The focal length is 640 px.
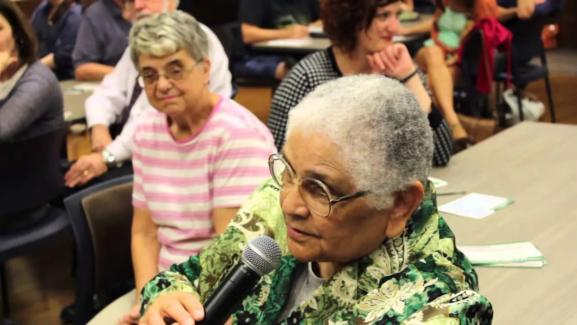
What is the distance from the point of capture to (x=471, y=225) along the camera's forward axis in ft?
6.69

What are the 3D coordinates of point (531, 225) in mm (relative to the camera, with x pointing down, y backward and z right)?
(197, -2004, 757)

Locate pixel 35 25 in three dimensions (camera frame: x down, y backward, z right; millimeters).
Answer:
(-1229, -5793, -2282)

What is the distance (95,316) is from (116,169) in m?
1.43

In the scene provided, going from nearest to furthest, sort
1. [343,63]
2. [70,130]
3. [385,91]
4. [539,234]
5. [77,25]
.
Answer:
[385,91]
[539,234]
[343,63]
[70,130]
[77,25]

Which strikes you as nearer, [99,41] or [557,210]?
[557,210]

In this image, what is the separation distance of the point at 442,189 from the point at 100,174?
1.70 meters

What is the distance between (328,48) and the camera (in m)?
2.74

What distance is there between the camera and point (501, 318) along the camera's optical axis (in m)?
1.53

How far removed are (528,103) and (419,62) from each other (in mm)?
1084

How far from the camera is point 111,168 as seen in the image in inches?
126

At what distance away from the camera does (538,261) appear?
178cm

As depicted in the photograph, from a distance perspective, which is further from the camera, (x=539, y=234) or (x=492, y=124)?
(x=492, y=124)

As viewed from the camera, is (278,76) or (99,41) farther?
(278,76)

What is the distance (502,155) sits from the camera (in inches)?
103

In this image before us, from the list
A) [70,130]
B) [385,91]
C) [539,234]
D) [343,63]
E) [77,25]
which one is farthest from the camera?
[77,25]

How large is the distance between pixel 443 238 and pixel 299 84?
145 centimetres

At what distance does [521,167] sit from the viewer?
8.16 feet

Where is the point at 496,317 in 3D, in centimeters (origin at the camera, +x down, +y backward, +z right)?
(37, -154, 50)

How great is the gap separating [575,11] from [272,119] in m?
7.09

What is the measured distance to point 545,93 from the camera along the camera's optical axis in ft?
21.7

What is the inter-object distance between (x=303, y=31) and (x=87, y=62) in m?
1.66

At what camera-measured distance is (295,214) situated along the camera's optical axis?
4.00 ft
